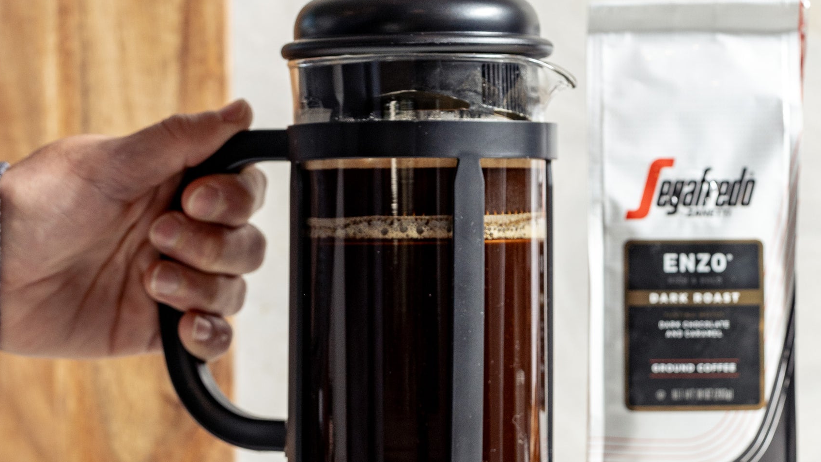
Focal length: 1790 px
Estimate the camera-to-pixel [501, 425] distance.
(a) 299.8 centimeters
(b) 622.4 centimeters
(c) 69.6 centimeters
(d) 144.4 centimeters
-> c
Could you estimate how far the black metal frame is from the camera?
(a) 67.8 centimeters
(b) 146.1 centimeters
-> a
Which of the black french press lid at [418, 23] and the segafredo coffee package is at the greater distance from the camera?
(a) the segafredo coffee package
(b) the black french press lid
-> a
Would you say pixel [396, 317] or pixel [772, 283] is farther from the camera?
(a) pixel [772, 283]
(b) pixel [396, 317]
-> a
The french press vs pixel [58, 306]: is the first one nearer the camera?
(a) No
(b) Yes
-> b
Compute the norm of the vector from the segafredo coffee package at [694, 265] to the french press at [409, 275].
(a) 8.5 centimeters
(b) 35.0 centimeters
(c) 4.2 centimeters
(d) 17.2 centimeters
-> d
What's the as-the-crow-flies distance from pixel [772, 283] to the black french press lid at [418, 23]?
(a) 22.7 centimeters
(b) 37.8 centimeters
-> a
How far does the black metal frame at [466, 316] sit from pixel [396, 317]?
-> 2.7 centimeters
